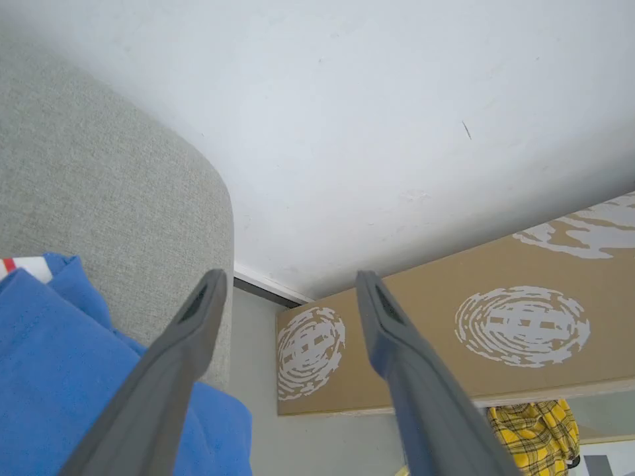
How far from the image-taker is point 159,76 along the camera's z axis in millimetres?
353

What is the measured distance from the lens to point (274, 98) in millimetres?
390

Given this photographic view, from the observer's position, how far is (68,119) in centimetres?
24.0

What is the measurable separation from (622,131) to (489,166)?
181 millimetres

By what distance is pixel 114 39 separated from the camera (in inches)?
12.39

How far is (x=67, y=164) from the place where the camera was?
222mm

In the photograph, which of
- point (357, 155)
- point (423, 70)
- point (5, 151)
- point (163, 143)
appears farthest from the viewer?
point (357, 155)

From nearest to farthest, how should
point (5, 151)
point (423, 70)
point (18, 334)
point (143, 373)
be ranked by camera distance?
point (143, 373) → point (18, 334) → point (5, 151) → point (423, 70)

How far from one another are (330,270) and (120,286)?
22.67 inches

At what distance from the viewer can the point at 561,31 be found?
35.0cm

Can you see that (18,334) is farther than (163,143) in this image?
No

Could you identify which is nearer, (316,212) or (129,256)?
(129,256)

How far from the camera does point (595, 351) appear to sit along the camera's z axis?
0.441 m

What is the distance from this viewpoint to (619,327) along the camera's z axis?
17.20 inches

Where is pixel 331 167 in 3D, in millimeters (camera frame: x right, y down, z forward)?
(21, -106, 495)

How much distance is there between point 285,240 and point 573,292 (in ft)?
1.534

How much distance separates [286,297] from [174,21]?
2.173ft

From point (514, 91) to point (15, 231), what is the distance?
1.679ft

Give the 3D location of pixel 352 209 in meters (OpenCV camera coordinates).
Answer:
(0.060, -0.050, 0.583)

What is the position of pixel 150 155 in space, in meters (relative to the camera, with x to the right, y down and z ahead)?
(-0.158, -0.079, 0.297)

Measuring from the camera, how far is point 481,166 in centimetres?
51.7

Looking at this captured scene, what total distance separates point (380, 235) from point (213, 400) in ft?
1.630

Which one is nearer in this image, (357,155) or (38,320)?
(38,320)
